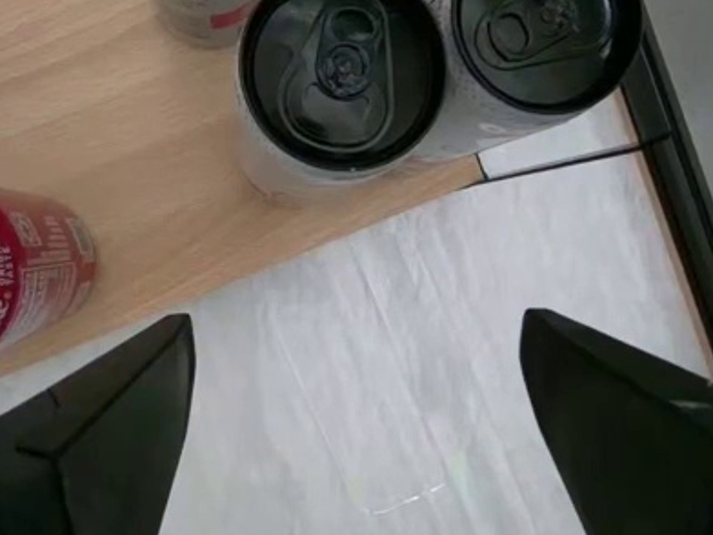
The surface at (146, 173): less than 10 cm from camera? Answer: no
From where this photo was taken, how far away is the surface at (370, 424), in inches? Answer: 14.1 in, roughly.
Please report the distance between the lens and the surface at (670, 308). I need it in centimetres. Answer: Approximately 39.4 cm.
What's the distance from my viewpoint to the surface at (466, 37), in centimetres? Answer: Somewhere near 15.5 cm.
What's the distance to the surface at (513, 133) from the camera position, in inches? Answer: Roughly 6.9 in from the viewpoint.
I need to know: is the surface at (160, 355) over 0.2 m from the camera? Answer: no
